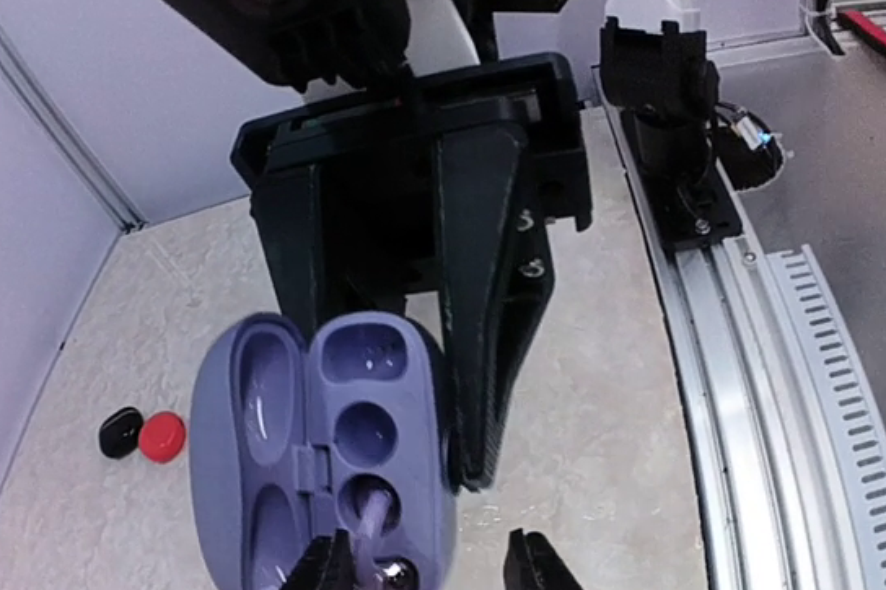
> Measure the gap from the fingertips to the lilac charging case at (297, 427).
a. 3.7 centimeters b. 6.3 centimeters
a.
